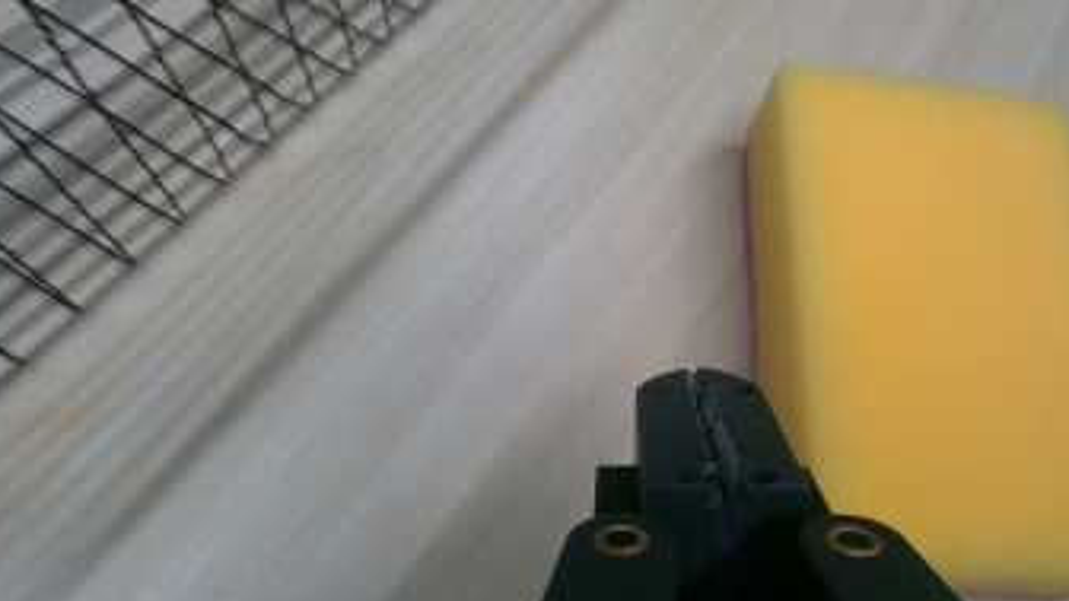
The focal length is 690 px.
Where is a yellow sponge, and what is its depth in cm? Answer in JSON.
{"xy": [949, 357], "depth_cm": 13.2}
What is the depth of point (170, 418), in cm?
13.2
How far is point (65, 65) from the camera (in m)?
0.15
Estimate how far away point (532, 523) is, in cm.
13.6
